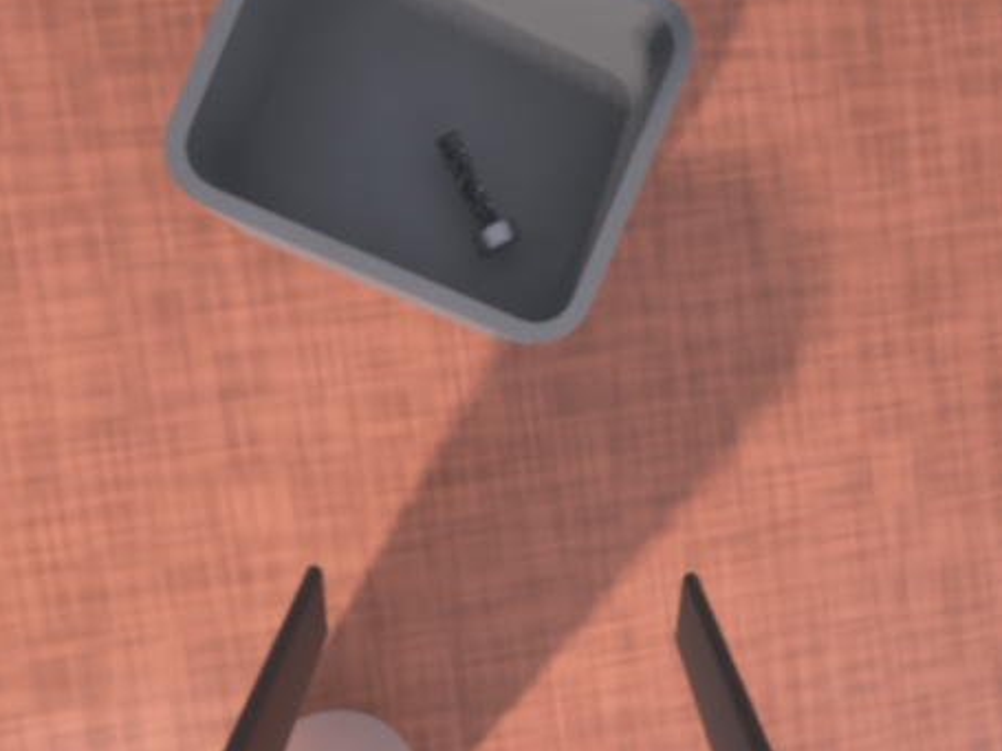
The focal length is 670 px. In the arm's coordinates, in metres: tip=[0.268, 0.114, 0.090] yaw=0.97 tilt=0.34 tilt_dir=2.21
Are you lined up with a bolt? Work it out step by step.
Bolt: at (476, 199)
Going straight down, the gripper lands at: (470, 492)
Error right in the picture ≈ 0.000 m
Error up in the picture ≈ 0.094 m
Picture right, in the arm's axes = (cos(yaw), sin(yaw)) = (cos(0.97), sin(0.97)) = (0.565, 0.825)
Picture up, in the arm's axes = (-sin(yaw), cos(yaw)) = (-0.825, 0.565)
Move = error right * picture right + error up * picture up = 0.000 * (0.565, 0.825) + 0.094 * (-0.825, 0.565) = (-0.078, 0.053) m
Goal = tip + move = (0.268, 0.114) + (-0.078, 0.053) = (0.190, 0.167) m
Distance to move = sqrt((-0.078)^2 + 0.053^2) = 0.094 m
Lined up (within 0.02 m)? 0.094 >= 0.02, so no
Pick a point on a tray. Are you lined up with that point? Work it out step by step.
Tray: at (375, 104)
Going straight down, the gripper lands at: (470, 492)
Error right in the picture ≈ -0.032 m
Error up in the picture ≈ 0.125 m
Picture right, in the arm's axes = (cos(yaw), sin(yaw)) = (cos(0.97), sin(0.97)) = (0.565, 0.825)
Picture up, in the arm's axes = (-sin(yaw), cos(yaw)) = (-0.825, 0.565)
Move = error right * picture right + error up * picture up = -0.032 * (0.565, 0.825) + 0.125 * (-0.825, 0.565) = (-0.121, 0.044) m
Goal = tip + move = (0.268, 0.114) + (-0.121, 0.044) = (0.147, 0.158) m
Distance to move = sqrt((-0.121)^2 + 0.044^2) = 0.129 m
Lined up (within 0.02 m)? 0.129 >= 0.02, so no
